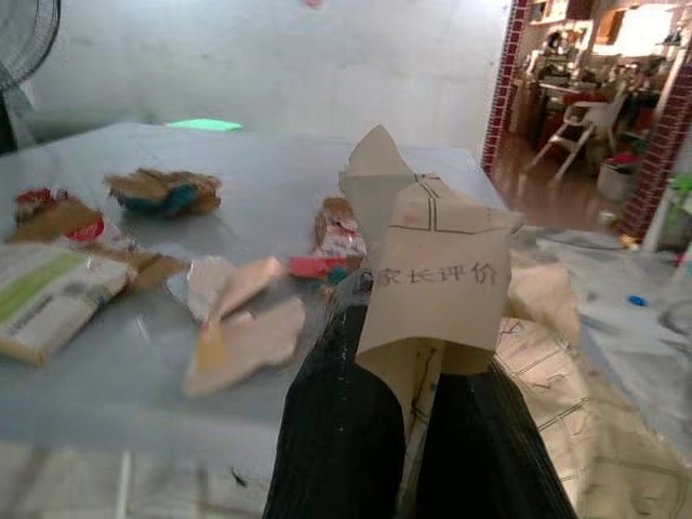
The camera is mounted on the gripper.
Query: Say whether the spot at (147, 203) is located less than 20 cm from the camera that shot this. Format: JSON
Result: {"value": false}
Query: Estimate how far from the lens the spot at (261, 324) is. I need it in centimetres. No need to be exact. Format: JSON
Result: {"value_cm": 28}
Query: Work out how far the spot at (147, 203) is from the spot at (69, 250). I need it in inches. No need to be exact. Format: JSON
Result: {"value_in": 4}
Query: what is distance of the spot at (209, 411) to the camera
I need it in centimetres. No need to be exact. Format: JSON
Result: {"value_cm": 24}
